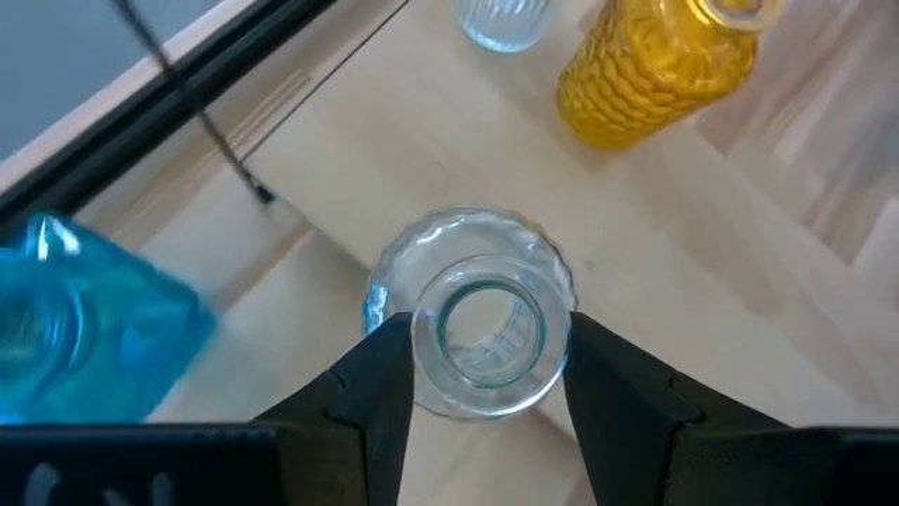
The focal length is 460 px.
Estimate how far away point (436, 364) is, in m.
0.102
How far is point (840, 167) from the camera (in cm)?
36.9
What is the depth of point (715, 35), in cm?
18.0
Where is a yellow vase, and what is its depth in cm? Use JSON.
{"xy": [666, 54], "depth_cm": 19.0}
